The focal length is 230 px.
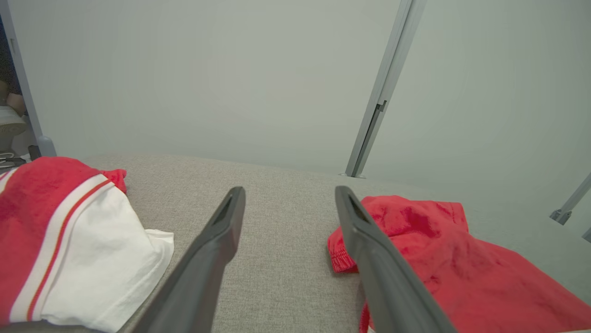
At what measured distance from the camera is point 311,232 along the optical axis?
28.8cm

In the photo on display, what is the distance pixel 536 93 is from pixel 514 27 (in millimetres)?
241

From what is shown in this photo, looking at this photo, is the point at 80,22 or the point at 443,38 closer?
the point at 80,22

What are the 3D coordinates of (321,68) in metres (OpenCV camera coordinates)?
(0.073, -0.300, 0.623)

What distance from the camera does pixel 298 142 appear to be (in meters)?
0.72

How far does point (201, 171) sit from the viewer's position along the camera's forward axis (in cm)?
38.7

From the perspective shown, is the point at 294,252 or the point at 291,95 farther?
the point at 291,95

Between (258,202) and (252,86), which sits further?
(252,86)

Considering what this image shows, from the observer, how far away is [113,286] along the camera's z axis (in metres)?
0.17

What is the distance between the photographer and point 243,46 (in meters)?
0.58

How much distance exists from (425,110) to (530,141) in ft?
1.48

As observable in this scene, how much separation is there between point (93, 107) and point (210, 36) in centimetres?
38.8

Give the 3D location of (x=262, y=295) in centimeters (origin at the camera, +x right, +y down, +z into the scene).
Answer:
(-3.0, 10.8, 20.5)

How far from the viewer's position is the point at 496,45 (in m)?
0.62

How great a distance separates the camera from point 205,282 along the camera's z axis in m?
0.06

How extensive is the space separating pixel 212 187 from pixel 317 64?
0.46m

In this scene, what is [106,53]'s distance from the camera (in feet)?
1.81
